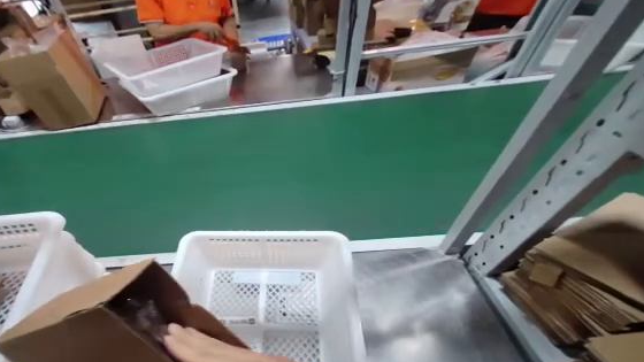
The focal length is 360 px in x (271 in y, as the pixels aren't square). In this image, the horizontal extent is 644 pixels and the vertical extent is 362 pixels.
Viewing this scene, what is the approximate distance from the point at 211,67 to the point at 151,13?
0.582 metres

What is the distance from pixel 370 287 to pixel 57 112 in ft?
4.521

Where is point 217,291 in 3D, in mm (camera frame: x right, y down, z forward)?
(-201, 285, 659)

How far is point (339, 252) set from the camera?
2.133 ft

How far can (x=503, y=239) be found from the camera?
73.5 cm

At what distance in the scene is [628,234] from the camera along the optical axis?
2.075ft

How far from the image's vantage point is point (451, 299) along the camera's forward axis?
30.45 inches

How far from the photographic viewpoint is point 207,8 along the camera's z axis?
67.18 inches

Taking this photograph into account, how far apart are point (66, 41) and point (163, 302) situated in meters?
1.555

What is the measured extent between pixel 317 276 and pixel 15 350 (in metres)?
0.572

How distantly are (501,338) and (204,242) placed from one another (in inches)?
23.37

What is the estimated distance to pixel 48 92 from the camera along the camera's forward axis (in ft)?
3.919

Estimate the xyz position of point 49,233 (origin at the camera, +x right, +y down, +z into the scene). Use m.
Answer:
(-0.373, 0.088, 0.422)

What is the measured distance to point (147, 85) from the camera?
1315 millimetres

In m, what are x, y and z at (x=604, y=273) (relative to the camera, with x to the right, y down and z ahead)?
(0.378, 0.177, 0.590)

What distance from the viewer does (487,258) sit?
0.791 meters

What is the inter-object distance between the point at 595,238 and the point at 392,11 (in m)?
2.067

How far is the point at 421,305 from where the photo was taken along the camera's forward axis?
75.2 centimetres
